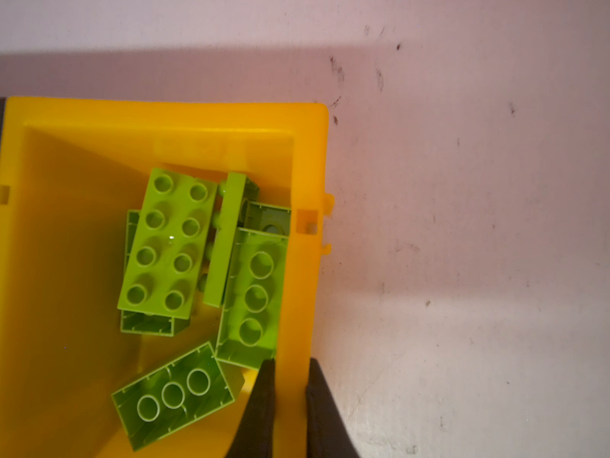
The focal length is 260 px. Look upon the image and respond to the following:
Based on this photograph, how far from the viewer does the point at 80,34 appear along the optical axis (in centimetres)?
17.3

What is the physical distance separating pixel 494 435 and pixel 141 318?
194 millimetres

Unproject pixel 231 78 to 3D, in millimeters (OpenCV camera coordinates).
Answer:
(-48, -92, 162)

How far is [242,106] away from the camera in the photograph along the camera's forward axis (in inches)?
3.51

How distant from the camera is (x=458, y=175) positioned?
0.148 metres

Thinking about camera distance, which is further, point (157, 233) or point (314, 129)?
point (157, 233)

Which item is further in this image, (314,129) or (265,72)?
(265,72)

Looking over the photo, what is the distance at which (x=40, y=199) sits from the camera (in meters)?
0.097

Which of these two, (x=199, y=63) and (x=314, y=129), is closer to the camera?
(x=314, y=129)

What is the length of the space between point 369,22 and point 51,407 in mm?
251

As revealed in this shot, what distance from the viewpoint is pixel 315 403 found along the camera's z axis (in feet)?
0.233

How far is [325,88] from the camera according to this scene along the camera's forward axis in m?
0.157

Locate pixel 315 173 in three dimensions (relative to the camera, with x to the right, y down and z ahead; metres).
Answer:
(0.003, -0.017, 0.085)

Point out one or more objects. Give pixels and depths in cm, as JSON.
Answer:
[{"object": "yellow plastic bin", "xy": [154, 115], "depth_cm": 9.1}, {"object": "lime green studded bricks", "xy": [166, 241], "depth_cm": 11.3}]

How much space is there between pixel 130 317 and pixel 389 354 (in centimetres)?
14.0

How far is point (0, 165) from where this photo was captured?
0.292 feet

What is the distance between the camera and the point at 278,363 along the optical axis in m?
0.079

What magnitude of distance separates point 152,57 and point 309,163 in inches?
6.37
